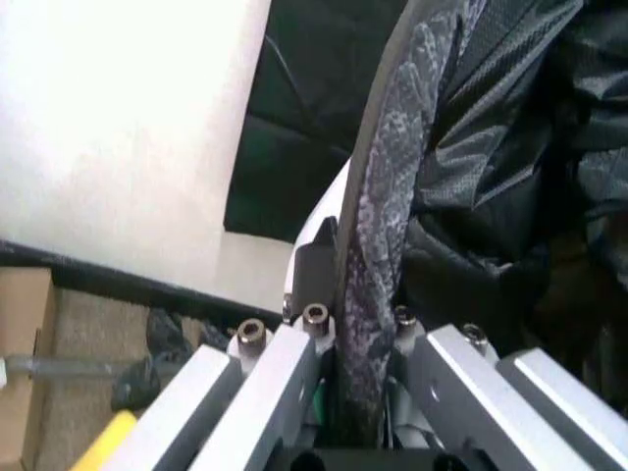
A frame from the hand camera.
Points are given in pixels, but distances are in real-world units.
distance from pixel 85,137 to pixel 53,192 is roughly 8.5 centimeters
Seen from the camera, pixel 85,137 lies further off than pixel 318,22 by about 6.3 centimeters.
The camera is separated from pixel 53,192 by 38.7 centimeters.
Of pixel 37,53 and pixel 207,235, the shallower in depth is pixel 37,53.
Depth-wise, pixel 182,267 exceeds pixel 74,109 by 13.6 centimeters.
